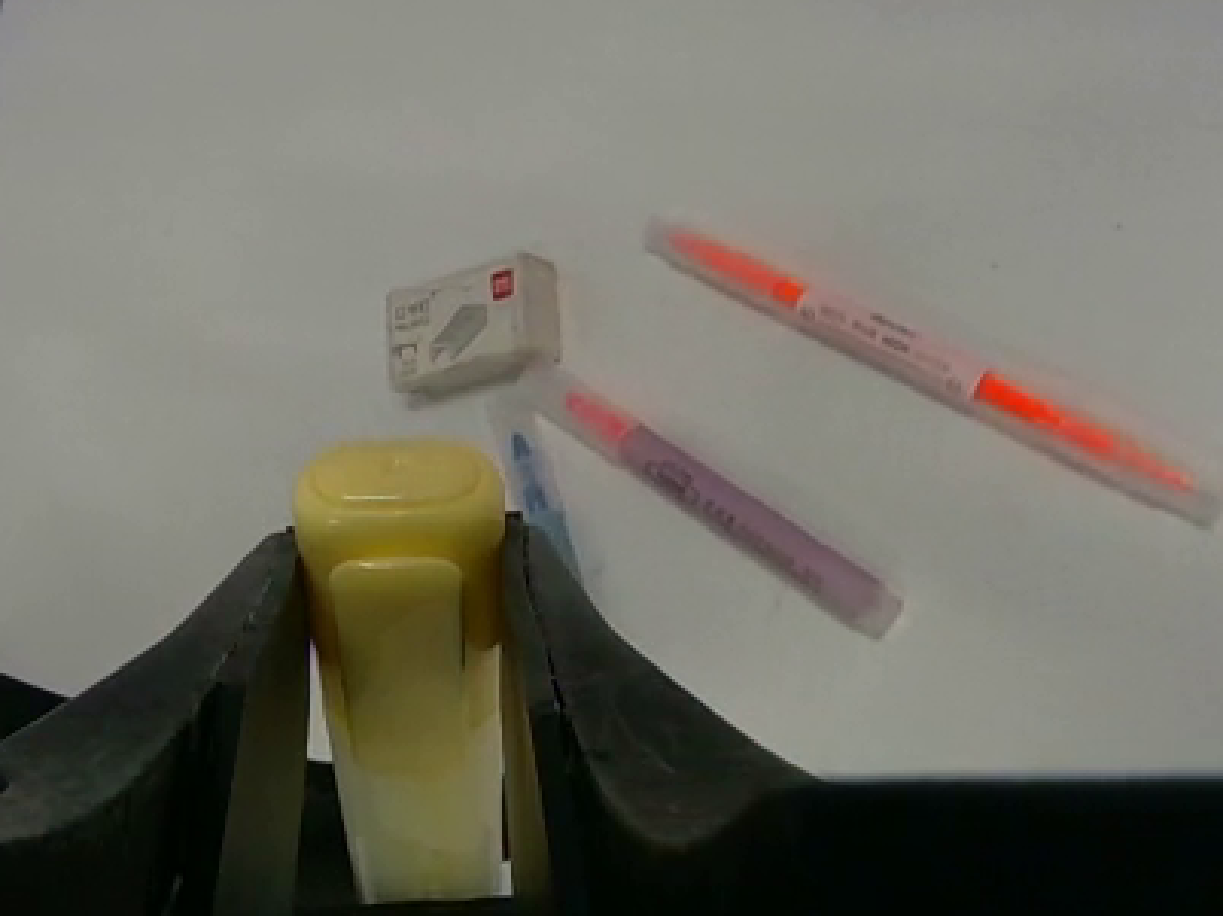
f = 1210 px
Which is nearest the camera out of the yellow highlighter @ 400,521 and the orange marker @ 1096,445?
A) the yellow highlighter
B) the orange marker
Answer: A)
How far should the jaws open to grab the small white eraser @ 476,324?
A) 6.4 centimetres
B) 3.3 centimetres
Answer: B)
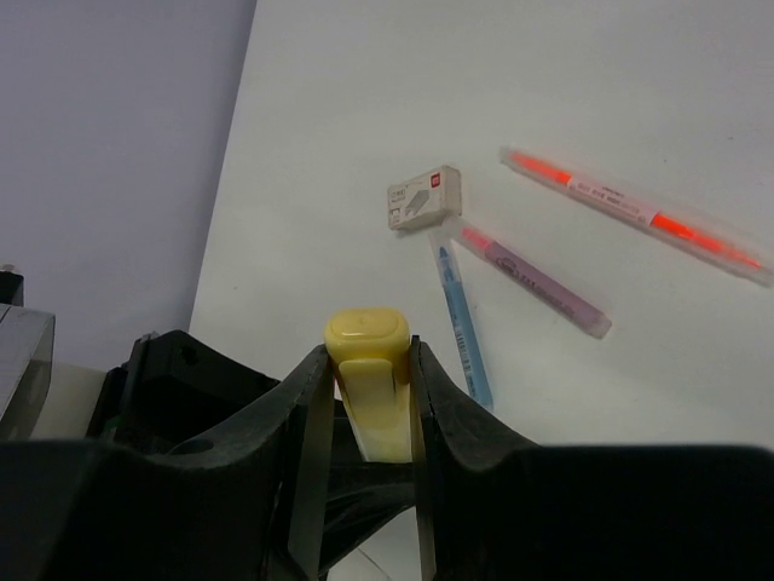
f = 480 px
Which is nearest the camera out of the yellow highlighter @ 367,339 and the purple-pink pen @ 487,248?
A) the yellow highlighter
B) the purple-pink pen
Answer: A)
